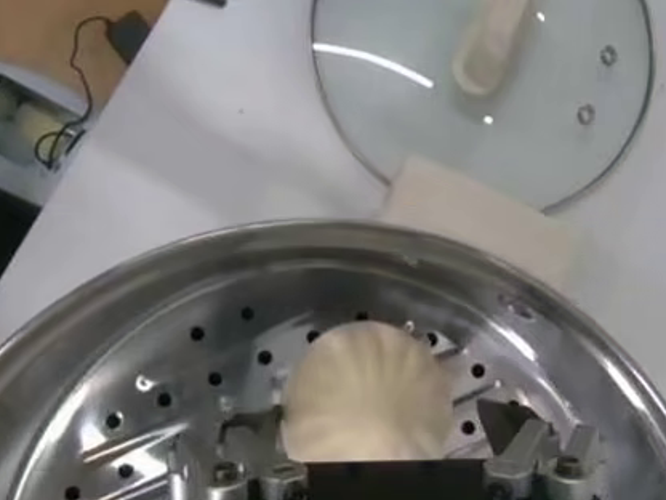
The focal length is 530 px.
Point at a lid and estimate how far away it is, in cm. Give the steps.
Position in the image: (495, 85)
Edges: (325, 102), (647, 102)
Size in pixels = 647 − 325 = 322 px
Actual size ≈ 26.9 cm
Distance = focal length × actual size / size in pixels = 530 × 26.9 / 322 = 44.3 cm
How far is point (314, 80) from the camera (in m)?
0.413
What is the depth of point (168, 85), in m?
0.400
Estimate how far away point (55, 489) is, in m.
0.246
